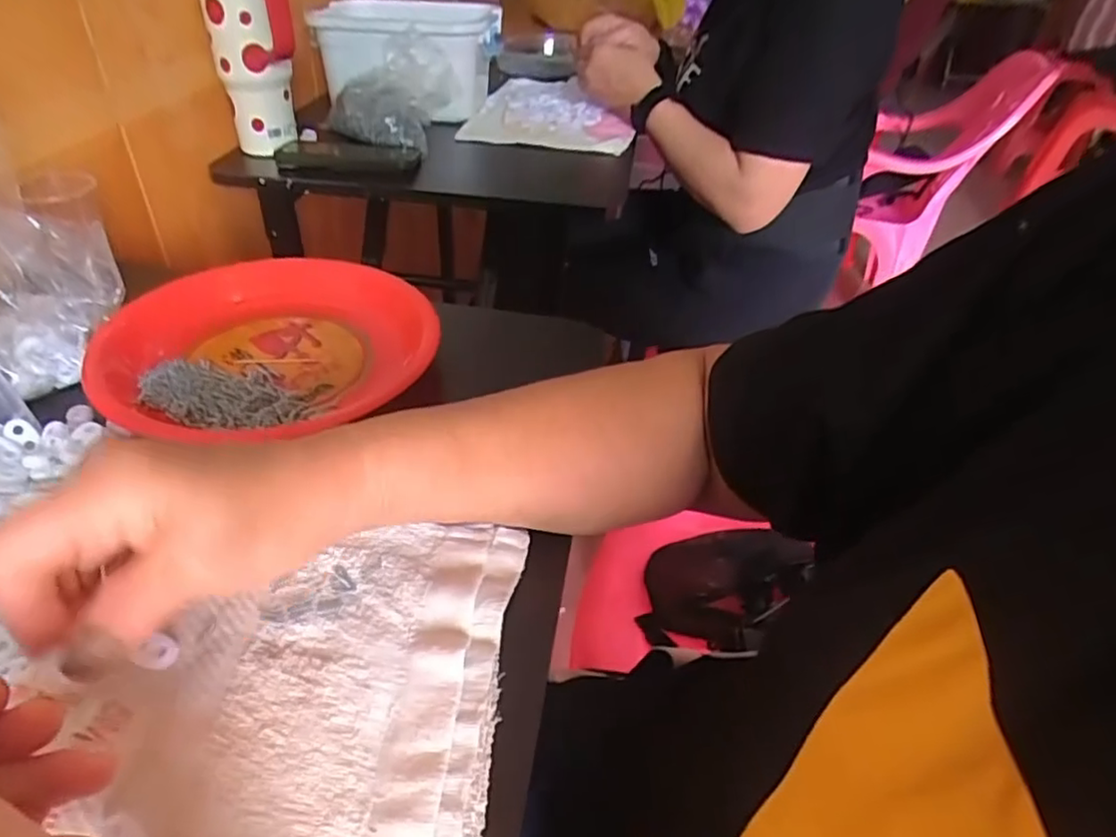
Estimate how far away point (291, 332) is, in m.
0.435
